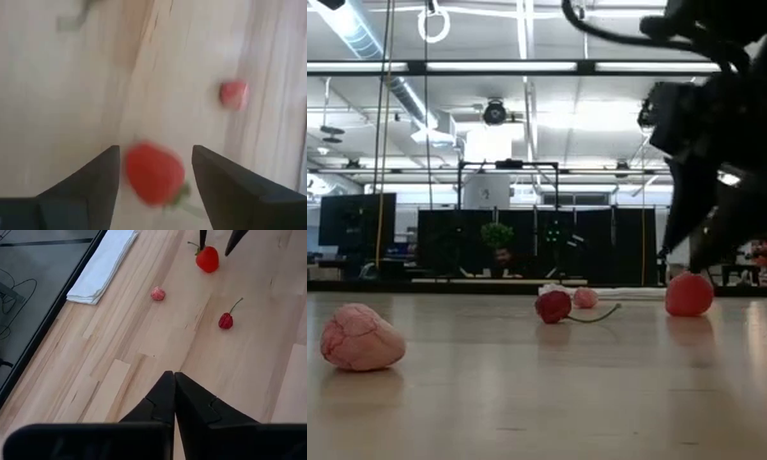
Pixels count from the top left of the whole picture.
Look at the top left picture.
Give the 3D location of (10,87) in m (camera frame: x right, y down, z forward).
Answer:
(-0.082, -0.016, 0.112)

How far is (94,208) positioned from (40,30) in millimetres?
112

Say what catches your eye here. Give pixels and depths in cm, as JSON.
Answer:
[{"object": "red strawberry", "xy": [154, 174], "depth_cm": 13.6}]

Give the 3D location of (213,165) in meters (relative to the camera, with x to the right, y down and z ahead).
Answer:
(0.023, 0.020, 0.084)

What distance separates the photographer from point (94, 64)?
0.14 m

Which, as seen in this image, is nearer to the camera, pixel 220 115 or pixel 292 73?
pixel 220 115

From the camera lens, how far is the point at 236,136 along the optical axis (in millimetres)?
216

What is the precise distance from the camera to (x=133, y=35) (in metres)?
0.15

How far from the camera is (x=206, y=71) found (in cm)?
19.5

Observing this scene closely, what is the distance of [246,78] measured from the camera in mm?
224

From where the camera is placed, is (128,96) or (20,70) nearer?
(20,70)

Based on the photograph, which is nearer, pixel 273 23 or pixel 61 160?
pixel 61 160

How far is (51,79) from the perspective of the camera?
12.4cm

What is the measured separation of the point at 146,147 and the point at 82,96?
5.7cm

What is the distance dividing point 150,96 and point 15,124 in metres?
0.09

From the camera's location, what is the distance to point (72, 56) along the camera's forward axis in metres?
0.13

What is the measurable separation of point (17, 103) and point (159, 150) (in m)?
0.10

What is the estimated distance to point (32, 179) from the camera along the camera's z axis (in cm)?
11.8
